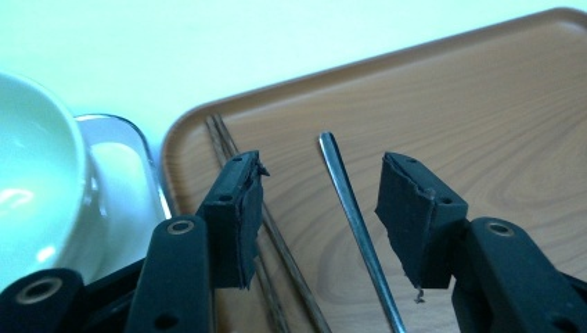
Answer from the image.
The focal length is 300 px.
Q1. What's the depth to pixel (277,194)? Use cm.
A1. 17 cm

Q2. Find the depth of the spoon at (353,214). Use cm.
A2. 17 cm

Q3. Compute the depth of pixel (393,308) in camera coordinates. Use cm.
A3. 15 cm

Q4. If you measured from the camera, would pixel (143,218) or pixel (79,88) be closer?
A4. pixel (143,218)

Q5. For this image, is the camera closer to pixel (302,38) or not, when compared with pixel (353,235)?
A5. no

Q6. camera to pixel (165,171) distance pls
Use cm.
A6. 16 cm

